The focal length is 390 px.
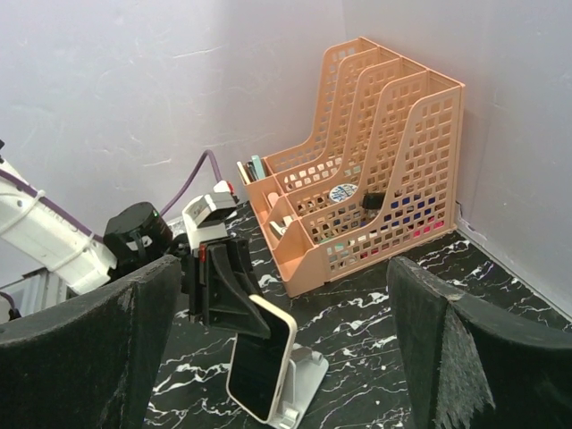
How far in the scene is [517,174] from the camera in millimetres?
541

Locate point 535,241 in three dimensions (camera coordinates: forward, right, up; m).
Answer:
(0.549, 0.367, -0.040)

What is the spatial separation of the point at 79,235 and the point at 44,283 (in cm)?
46.1

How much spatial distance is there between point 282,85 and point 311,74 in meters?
0.069

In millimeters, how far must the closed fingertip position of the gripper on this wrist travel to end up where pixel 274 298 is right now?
525

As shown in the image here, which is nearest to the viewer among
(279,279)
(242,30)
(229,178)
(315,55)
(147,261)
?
(147,261)

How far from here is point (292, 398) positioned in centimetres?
49.1

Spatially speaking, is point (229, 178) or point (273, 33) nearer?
point (273, 33)

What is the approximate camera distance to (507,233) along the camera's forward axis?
59.7 cm

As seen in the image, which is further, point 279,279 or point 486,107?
point 279,279

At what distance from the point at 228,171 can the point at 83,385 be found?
2.712ft

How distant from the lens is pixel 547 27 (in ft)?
1.408

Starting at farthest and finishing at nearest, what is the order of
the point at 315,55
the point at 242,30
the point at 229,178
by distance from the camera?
1. the point at 229,178
2. the point at 315,55
3. the point at 242,30

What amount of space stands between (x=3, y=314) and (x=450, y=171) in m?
0.681

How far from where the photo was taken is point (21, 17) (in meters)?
0.630

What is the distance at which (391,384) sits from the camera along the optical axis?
50.1cm

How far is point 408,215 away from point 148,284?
1.879ft

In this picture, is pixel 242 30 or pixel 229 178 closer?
pixel 242 30

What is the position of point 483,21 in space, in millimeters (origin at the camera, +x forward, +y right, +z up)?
(505, 265, 259)

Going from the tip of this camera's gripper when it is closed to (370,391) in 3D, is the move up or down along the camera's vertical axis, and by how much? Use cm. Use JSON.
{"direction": "down", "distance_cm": 21.3}

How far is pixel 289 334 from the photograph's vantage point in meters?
0.423

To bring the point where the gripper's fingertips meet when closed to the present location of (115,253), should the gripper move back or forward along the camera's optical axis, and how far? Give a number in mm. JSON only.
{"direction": "forward", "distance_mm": 328}

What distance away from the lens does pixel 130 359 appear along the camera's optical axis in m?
0.106

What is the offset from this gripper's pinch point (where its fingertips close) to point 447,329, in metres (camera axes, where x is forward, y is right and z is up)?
(-0.060, 0.039, -0.008)

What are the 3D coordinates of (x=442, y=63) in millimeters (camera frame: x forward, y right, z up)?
(605, 250, 240)

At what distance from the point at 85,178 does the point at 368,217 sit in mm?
566

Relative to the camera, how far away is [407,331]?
0.120 meters
